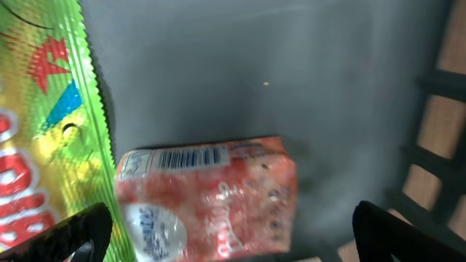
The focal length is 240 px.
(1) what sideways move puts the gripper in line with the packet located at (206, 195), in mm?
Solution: 10 millimeters left
